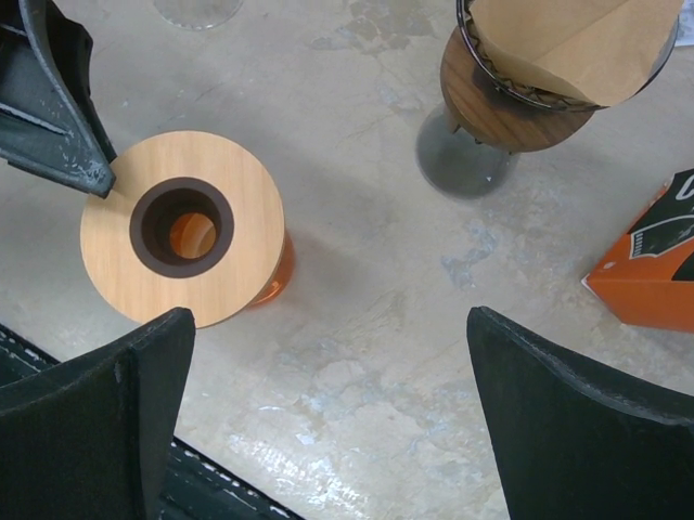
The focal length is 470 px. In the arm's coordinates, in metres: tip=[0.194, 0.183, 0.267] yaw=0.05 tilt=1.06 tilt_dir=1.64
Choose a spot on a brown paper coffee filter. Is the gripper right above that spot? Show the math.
Brown paper coffee filter: at (573, 44)
Going straight down, the gripper lands at: (341, 336)
Offset right in the picture: about 0.106 m
Offset up in the picture: about 0.123 m
Picture right, in the arm's axes = (cos(yaw), sin(yaw)) = (cos(0.05), sin(0.05)) = (0.999, 0.050)
Picture up, in the arm's axes = (-sin(yaw), cos(yaw)) = (-0.050, 0.999)
Move = offset right * picture right + offset up * picture up = 0.106 * (0.999, 0.050) + 0.123 * (-0.050, 0.999) = (0.100, 0.128) m
Target = tip + move = (0.194, 0.183) + (0.100, 0.128) = (0.294, 0.311) m
Distance to move = sqrt(0.100^2 + 0.128^2) = 0.162 m
Lined up (within 0.02 m)? 0.162 >= 0.02, so no
